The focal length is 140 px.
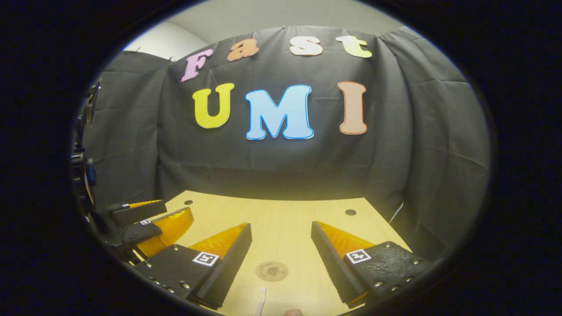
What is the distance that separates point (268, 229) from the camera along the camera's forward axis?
485 millimetres

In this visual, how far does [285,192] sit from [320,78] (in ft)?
2.391

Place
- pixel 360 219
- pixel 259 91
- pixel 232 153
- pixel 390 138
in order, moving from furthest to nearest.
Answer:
1. pixel 232 153
2. pixel 259 91
3. pixel 390 138
4. pixel 360 219

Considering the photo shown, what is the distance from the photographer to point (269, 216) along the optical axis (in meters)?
0.579

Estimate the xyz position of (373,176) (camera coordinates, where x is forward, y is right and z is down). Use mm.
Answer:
(626, 485, 87)

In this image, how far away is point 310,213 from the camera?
59.0cm

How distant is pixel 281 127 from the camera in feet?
2.272

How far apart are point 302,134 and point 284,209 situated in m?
0.413

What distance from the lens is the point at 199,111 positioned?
75.6cm

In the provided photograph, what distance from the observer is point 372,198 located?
649mm

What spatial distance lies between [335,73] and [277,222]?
860 millimetres

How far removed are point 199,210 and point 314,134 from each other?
0.703 m

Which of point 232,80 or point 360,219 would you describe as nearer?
point 360,219

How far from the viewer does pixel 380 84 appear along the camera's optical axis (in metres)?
0.497

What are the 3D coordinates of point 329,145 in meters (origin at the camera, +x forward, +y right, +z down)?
(0.648, 0.235, -0.088)

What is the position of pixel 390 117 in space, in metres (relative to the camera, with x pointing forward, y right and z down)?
(0.522, 0.560, -0.258)

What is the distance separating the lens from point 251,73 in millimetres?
655

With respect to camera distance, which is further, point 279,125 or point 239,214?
point 279,125

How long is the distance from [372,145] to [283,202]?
1.845 ft

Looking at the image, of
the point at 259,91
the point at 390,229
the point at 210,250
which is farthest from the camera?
the point at 259,91

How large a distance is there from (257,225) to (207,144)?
62.9cm

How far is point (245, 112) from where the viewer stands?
28.53 inches

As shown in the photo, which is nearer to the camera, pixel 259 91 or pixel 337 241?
pixel 337 241
